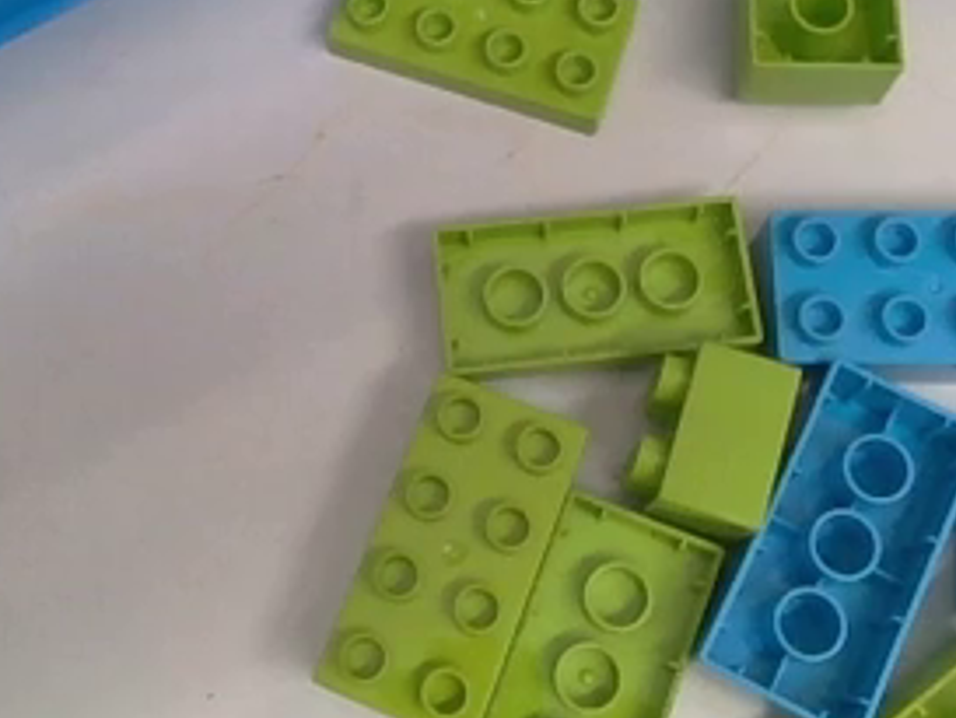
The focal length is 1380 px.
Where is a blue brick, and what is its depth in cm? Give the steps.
Pixel: (821, 600)
Endpoints: (778, 704), (916, 397)
Span in the image = √((916 − 778)² + (704 − 397)²) = 337 px
Physical span ≈ 6.3 cm
Depth = focal length × physical span ÷ span in the image = 1380 × 6.3 ÷ 337 = 25.8 cm
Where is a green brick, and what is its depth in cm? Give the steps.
Pixel: (618, 604)
Endpoints: (512, 654), (666, 713)
Span in the image = √((666 − 512)² + (713 − 654)²) = 165 px
Physical span ≈ 3.0 cm
Depth = focal length × physical span ÷ span in the image = 1380 × 3.0 ÷ 165 = 25.1 cm
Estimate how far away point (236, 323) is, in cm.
29.5
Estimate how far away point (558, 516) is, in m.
0.260
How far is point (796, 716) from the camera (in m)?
0.244
